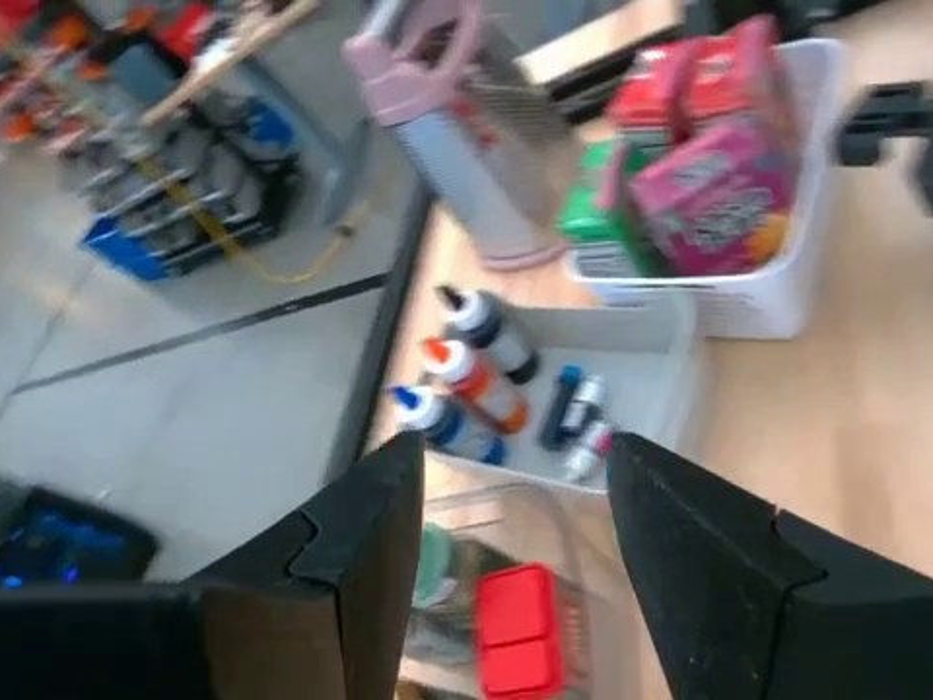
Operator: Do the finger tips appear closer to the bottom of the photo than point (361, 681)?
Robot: no
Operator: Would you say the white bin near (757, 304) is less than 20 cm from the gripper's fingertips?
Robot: no
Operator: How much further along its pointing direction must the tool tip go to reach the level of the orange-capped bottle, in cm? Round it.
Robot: 32 cm
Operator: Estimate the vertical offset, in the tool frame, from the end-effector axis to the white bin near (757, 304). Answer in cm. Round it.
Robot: down: 5 cm
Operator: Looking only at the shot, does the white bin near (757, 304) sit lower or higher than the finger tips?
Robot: higher
